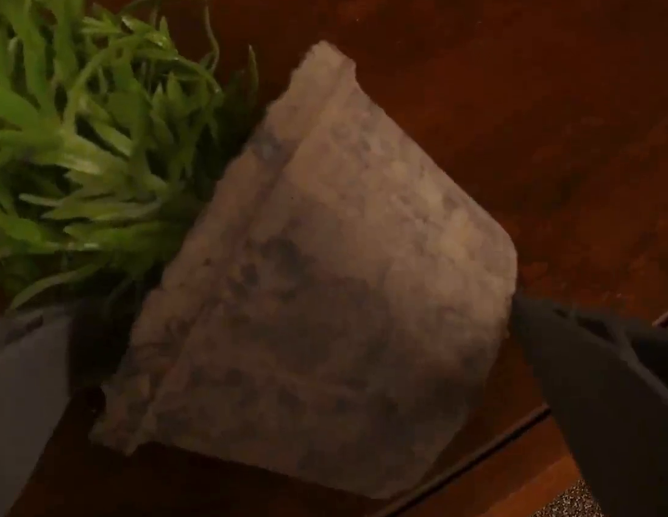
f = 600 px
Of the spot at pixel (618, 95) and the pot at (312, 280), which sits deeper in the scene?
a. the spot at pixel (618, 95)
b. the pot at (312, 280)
a
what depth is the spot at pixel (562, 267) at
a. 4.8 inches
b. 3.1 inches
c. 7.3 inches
c
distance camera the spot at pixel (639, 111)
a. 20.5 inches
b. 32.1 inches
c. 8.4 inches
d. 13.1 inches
c
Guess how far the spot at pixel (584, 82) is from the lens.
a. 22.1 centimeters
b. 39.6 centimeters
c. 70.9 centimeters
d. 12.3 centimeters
a
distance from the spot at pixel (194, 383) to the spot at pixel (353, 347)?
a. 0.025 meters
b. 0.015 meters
a
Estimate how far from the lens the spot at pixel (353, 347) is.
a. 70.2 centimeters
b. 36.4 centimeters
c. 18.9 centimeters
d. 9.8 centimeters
d
